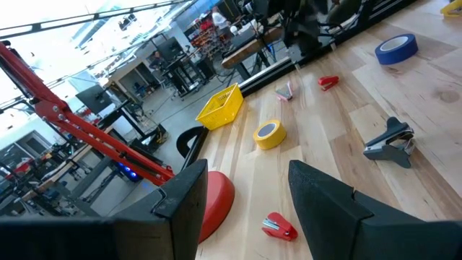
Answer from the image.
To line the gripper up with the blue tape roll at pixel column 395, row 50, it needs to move 27.5cm right.
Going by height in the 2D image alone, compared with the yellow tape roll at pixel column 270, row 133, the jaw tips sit lower.
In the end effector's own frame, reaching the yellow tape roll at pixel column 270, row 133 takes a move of 5.9cm right, 9.6cm down and 31.3cm forward.
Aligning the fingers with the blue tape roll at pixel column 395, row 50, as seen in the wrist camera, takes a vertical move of 5.2cm up.
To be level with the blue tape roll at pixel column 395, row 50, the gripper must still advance 33.5cm.
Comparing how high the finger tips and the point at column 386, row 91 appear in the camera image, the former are lower.
